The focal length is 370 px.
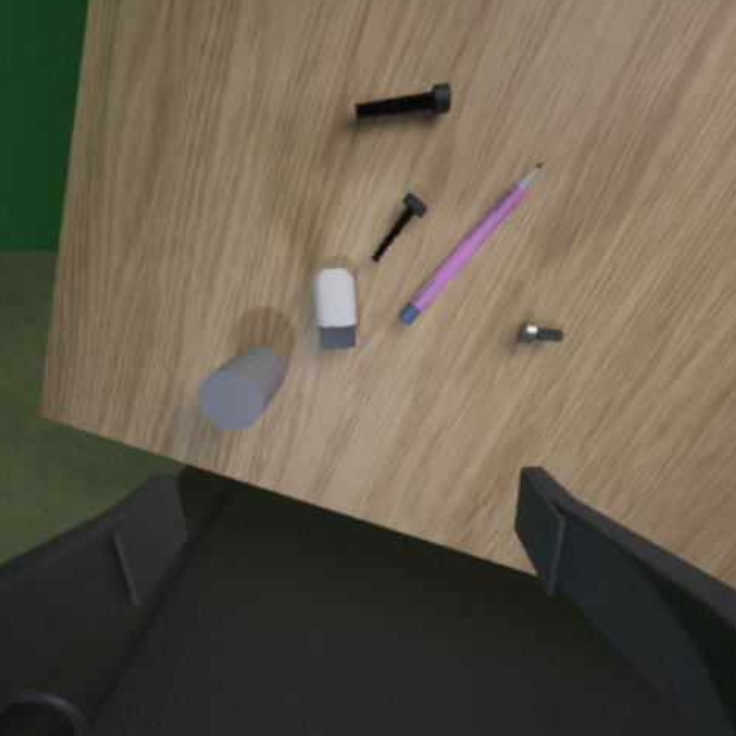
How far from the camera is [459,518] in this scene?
0.281 metres

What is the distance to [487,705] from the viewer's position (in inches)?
18.95

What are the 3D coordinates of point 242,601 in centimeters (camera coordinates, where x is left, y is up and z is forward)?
(17.2, -32.2, 50.0)

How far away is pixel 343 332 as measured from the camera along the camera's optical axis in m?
0.223

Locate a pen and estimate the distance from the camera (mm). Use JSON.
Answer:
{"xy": [468, 247], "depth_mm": 214}

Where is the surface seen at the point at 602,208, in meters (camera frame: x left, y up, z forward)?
(-0.137, 0.093, 0.217)

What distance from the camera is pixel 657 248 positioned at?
8.77 inches

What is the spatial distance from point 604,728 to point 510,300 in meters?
0.702

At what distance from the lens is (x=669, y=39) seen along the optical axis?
0.638 feet

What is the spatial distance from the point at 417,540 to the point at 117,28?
0.798 metres

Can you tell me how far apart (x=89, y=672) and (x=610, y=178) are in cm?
57.5

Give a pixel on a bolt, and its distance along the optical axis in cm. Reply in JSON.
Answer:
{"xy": [401, 223], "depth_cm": 21.3}

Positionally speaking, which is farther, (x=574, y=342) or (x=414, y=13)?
(x=574, y=342)

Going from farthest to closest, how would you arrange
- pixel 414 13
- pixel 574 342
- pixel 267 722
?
pixel 267 722, pixel 574 342, pixel 414 13

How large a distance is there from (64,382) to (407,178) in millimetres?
250

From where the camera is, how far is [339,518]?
72.8cm

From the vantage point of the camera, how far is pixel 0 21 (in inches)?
17.73

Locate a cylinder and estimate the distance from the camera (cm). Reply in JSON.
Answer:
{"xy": [242, 387], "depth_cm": 19.2}

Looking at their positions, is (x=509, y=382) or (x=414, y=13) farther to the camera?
(x=509, y=382)

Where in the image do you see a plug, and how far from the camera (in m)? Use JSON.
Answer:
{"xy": [336, 307], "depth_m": 0.217}

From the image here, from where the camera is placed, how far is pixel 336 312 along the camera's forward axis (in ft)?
0.713
